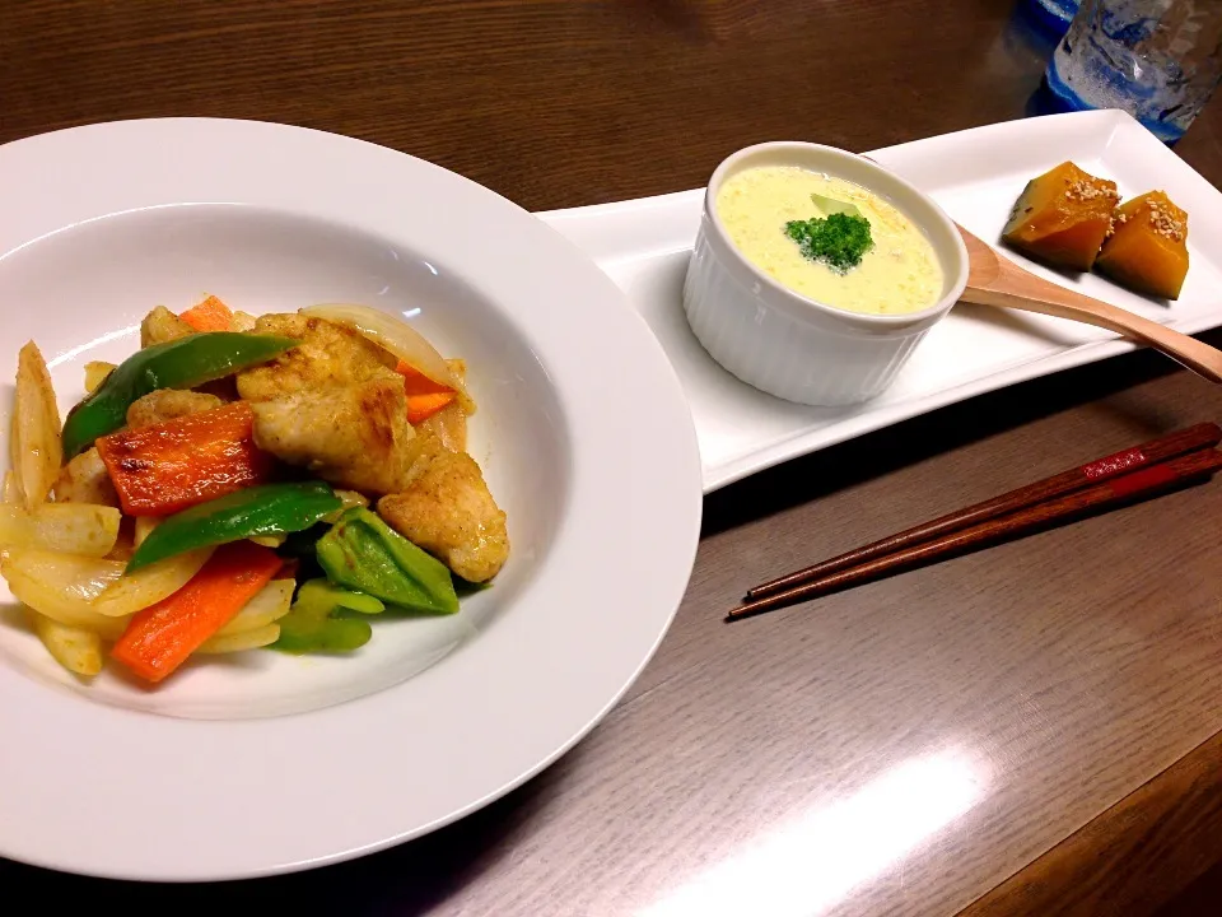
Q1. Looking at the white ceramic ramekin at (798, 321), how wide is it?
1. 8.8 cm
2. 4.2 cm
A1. 1.

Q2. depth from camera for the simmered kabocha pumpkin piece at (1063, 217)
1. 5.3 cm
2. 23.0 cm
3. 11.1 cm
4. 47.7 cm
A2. 4.

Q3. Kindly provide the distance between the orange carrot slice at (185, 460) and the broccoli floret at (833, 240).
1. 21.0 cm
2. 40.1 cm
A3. 1.

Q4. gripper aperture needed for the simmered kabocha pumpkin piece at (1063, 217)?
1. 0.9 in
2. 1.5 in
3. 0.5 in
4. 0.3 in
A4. 2.

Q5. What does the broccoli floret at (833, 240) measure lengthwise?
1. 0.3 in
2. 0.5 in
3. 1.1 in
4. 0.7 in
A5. 3.

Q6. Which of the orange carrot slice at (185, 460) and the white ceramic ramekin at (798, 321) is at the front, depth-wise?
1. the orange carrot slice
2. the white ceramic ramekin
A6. 1.

